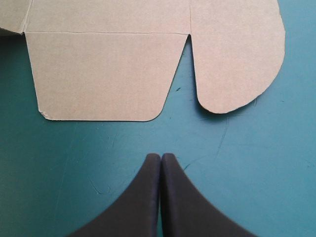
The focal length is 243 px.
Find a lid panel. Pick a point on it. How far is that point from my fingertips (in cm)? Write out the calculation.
Where the fingertips would meet: at (160, 171), depth ≈ 12.2 cm
Lid panel: at (237, 59), depth ≈ 24.0 cm
Ahead = object depth - fingertip depth = 24.0 - 12.2 = 11.8 cm
Right of the fingertips ≈ 7.7 cm
Down from the fingertips ≈ -7.9 cm
Total distance = √(ahead² + right² + down²) = √(11.8² + 7.7² + (-7.9)²) = 16.2 cm
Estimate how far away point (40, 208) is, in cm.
21.0
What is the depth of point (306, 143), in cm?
21.8
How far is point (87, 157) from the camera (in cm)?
22.2
